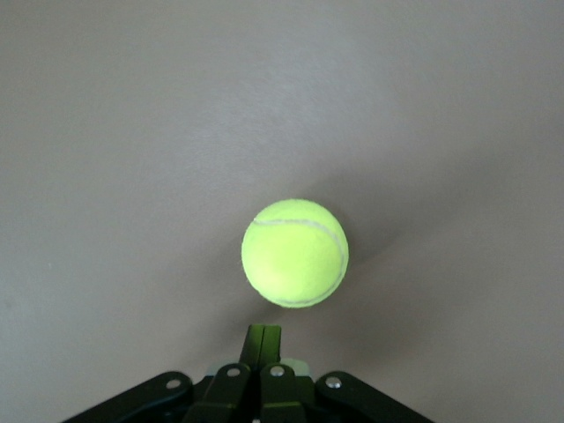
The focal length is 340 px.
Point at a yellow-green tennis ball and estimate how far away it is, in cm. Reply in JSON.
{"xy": [294, 248], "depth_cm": 18.8}
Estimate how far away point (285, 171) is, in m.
0.233
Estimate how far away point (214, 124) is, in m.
0.231
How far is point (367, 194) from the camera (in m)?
0.233
